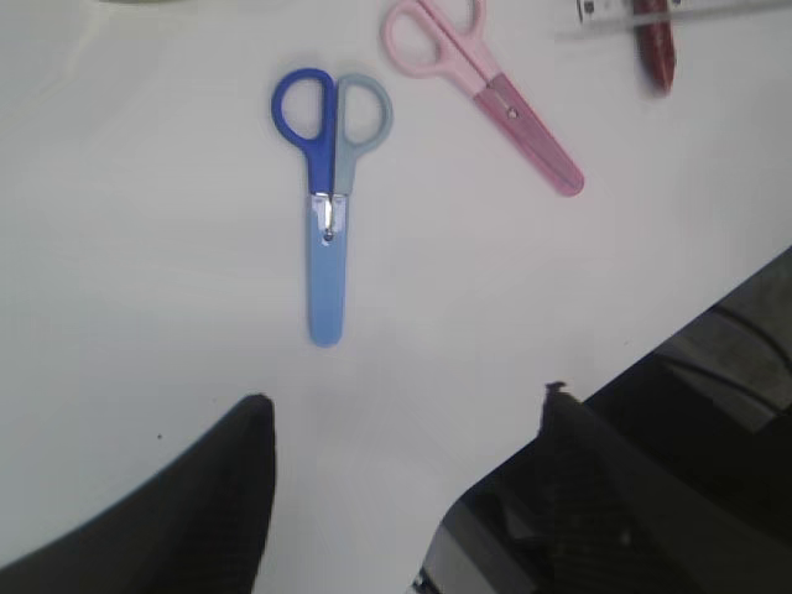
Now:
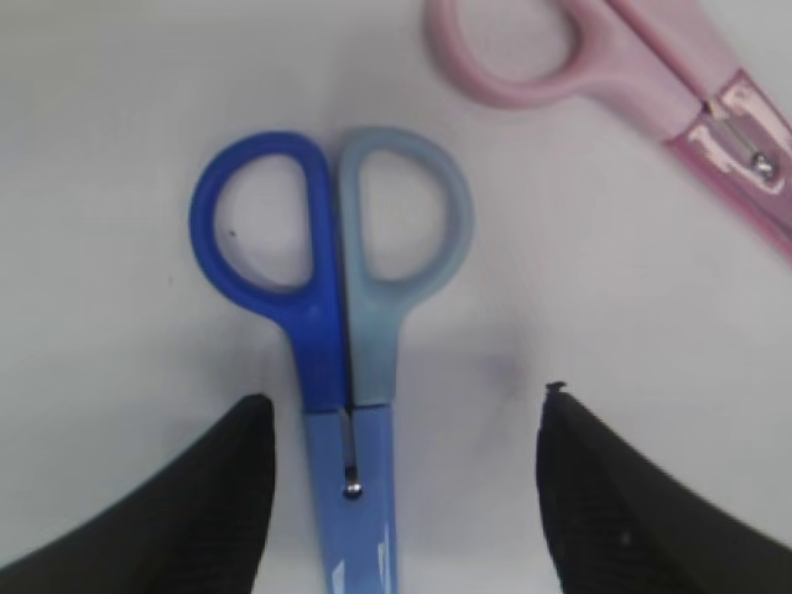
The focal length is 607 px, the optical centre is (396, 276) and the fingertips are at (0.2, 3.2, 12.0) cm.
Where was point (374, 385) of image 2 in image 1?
[343, 186]
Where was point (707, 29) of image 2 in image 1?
[487, 54]
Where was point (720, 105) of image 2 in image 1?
[493, 85]
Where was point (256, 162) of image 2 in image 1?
[302, 81]
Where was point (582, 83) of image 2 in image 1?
[439, 70]
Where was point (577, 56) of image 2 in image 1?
[438, 60]
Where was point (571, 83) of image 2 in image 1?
[435, 69]
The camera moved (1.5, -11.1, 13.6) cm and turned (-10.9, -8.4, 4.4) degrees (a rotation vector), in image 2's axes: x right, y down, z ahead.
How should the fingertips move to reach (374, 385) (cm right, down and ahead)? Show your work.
In image 1: (343, 186)
Lens distortion: small
With the camera's turn undone = (343, 186) rotated by (10.9, 8.4, -4.4) degrees = (420, 65)
Disparity in y = 65 - 385 = -320 px
Pixels from centre = 65 - 276 = -211 px
Depth = (focal length * move down - pixels from centre * move ahead) / disparity = (607 * (-11.1) - (-211) * 13.6) / (-320) = (-6737.7 - (-2869.6)) / (-320) = -3868.1 / (-320) = 12.1 cm
Right of the camera = (x - centre x) * depth / focal length = (374 - 396) * 12.1 / 607 = -0.4 cm
Down from the camera = (y - centre y) * depth / focal length = (385 - 276) * 12.1 / 607 = 2.2 cm
From the fingertips = (right, down, depth) - fingertips = (-0.4, 2.2, 12.1) - (0.2, 3.2, 12.0) = (-0.6, -1.0, 0.1) cm
Would closing now pinch that exact spot? yes
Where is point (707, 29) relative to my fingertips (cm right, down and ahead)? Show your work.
In image 1: (487, 54)
Lens distortion: small
With the camera's turn undone = (487, 54) rotated by (10.9, 8.4, -4.4) degrees = (570, -110)
Disparity in y = -110 - 29 = -139 px
Pixels from centre = -110 - 276 = -386 px
Depth = (focal length * move down - pixels from centre * move ahead) / disparity = (607 * (-11.1) - (-386) * 13.6) / (-139) = (-6737.7 - (-5249.6)) / (-139) = -1488.1 / (-139) = 10.7 cm
Right of the camera = (x - centre x) * depth / focal length = (707 - 396) * 10.7 / 607 = 5.5 cm
Down from the camera = (y - centre y) * depth / focal length = (29 - 276) * 10.7 / 607 = -4.4 cm
From the fingertips = (right, down, depth) - fingertips = (5.5, -4.4, 10.7) - (0.2, 3.2, 12.0) = (5.3, -7.6, -1.3) cm
Would closing now pinch that exact spot? no
